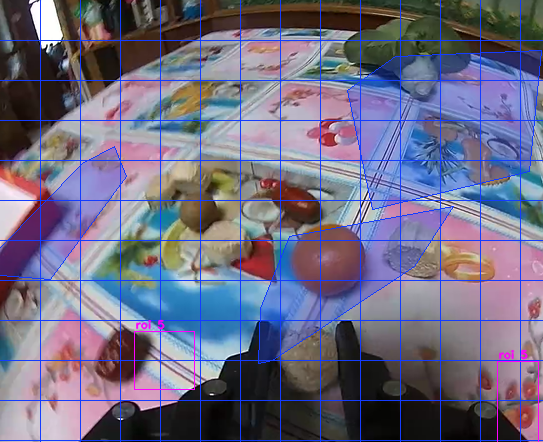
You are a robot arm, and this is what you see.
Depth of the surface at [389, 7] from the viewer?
about 35.2 inches

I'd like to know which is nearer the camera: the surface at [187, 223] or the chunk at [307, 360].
the chunk at [307, 360]

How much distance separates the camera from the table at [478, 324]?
about 4.5 inches

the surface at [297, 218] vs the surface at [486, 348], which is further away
the surface at [297, 218]

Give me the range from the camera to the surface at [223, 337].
about 5.1 inches

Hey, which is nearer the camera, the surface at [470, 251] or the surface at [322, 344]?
the surface at [322, 344]

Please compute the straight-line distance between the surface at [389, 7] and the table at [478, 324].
about 48.1 inches

